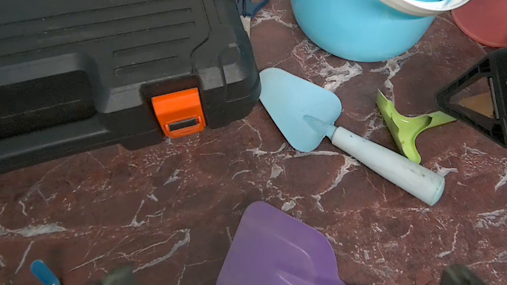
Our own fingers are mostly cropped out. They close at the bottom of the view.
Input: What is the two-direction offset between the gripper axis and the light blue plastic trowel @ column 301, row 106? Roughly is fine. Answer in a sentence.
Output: In the gripper frame, pointing the fingers straight at the light blue plastic trowel @ column 301, row 106 calls for a shift of 16mm right and 69mm down.
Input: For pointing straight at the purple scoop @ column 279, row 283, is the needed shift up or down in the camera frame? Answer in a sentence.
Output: In my own camera frame, to point at the purple scoop @ column 279, row 283 I have to go down.
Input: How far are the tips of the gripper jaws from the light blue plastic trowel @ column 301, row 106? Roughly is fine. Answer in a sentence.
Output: Distance from the claw tips to the light blue plastic trowel @ column 301, row 106 is estimated at 240mm.
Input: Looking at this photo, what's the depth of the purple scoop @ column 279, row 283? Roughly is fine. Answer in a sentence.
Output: The camera sees the purple scoop @ column 279, row 283 at a depth of 243mm.
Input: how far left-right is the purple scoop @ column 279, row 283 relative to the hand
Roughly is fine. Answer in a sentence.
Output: Taken left-right from the claw, the purple scoop @ column 279, row 283 is located 5mm left.
